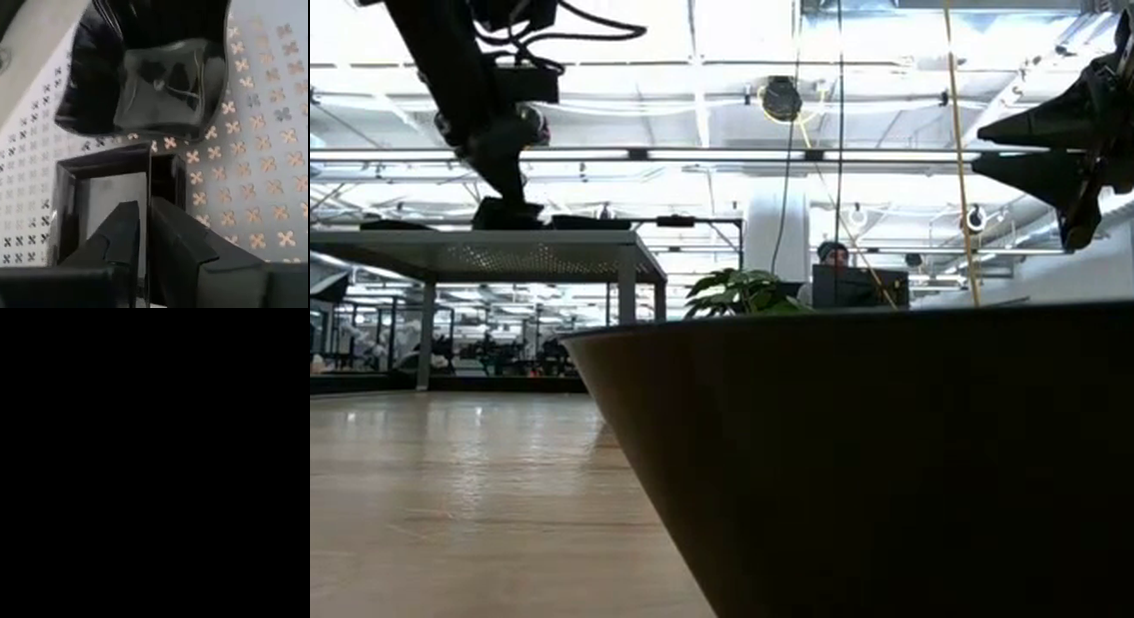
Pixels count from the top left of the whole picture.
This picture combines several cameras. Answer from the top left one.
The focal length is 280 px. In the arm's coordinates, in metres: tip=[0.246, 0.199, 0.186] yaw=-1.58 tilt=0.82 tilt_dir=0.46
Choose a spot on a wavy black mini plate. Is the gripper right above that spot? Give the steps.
Wavy black mini plate: at (151, 72)
Going straight down, the gripper lands at: (168, 218)
Offset right in the picture: about -0.004 m
Offset up in the picture: about 0.091 m
Picture right, in the arm's axes = (cos(yaw), sin(yaw)) = (cos(-1.58), sin(-1.58)) = (-0.009, -1.000)
Picture up, in the arm's axes = (-sin(yaw), cos(yaw)) = (1.000, -0.009)
Move = offset right * picture right + offset up * picture up = -0.004 * (-0.009, -1.000) + 0.091 * (1.000, -0.009) = (0.091, 0.003) m
New position = tip + move = (0.246, 0.199) + (0.091, 0.003) = (0.337, 0.202) m
Distance to move = sqrt(0.091^2 + 0.003^2) = 0.091 m
Lined up (within 0.02 m)? 0.091 >= 0.02, so no
